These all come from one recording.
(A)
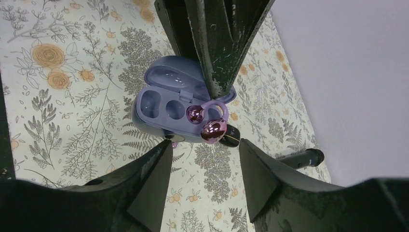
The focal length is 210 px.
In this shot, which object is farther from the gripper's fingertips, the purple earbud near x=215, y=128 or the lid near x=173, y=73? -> The lid.
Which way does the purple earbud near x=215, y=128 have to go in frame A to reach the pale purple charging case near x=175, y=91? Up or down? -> Up.
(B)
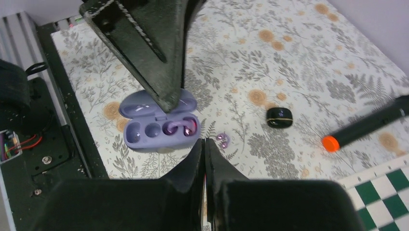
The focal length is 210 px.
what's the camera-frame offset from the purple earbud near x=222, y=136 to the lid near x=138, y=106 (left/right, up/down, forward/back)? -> Left 3.3 inches, up 1.8 inches, back 9.4 inches.
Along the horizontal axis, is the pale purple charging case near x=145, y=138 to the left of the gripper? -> Yes.
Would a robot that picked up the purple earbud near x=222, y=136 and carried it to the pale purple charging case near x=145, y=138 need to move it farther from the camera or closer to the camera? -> Closer.
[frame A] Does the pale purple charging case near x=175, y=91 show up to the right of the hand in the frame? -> No.
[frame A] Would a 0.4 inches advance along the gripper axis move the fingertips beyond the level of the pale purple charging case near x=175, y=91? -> No.
